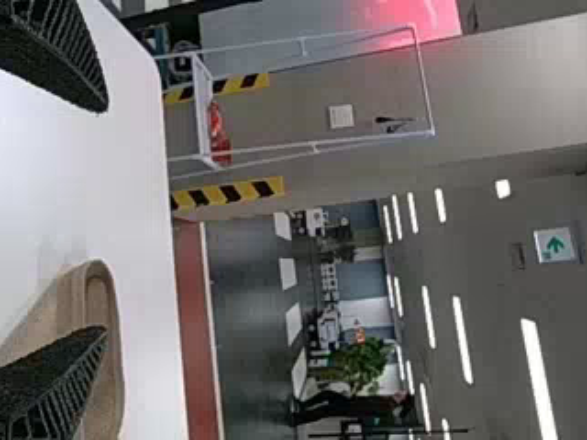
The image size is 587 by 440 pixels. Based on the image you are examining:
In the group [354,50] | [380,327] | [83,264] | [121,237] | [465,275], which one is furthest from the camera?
[380,327]

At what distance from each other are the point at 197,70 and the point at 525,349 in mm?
4012

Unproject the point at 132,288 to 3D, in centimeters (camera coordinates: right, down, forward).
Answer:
(-20.9, 9.0, 50.5)

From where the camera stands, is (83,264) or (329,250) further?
(329,250)

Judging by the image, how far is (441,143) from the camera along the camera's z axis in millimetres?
2124

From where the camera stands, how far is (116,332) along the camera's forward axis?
1.228 feet

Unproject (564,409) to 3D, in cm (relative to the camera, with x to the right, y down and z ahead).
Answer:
(224.4, 158.1, 342.3)

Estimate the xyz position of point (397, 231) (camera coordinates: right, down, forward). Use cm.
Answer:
(211.3, 24.4, 831.3)

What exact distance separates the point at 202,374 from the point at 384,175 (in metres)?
1.866

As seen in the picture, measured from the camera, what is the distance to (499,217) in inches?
166.71

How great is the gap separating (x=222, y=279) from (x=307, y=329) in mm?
5989

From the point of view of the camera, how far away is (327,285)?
30.878 ft

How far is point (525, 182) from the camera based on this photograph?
11.687 feet

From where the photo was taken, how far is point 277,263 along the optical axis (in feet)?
21.660

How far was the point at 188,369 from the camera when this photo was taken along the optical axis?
2.565m

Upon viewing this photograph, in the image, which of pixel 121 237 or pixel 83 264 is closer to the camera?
pixel 83 264

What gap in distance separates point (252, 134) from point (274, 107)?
202mm

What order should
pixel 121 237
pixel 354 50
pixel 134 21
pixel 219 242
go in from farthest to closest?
pixel 219 242
pixel 354 50
pixel 134 21
pixel 121 237

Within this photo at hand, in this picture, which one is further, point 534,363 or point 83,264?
point 534,363

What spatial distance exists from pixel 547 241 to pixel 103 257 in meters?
3.164

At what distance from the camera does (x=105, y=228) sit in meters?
0.460

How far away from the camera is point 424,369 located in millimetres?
8384

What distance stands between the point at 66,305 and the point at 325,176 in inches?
75.21
